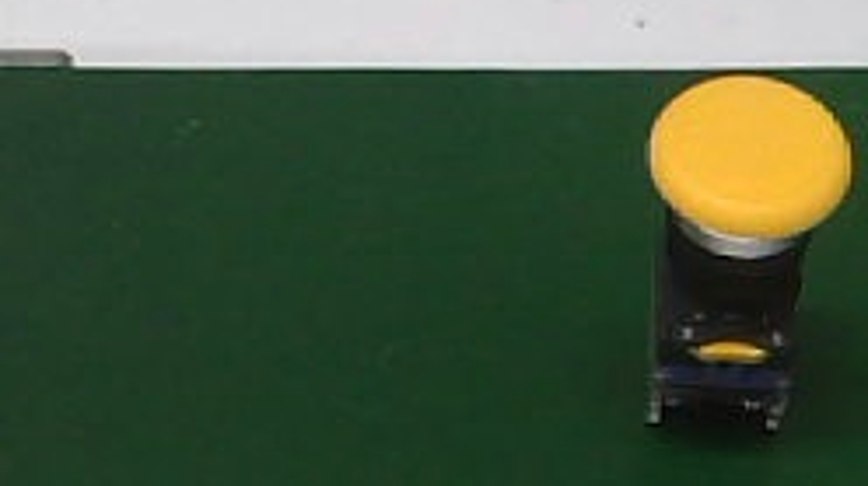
open gripper how much for the yellow button @ column 750, row 155? Reply in plain English. Around 36 millimetres across.
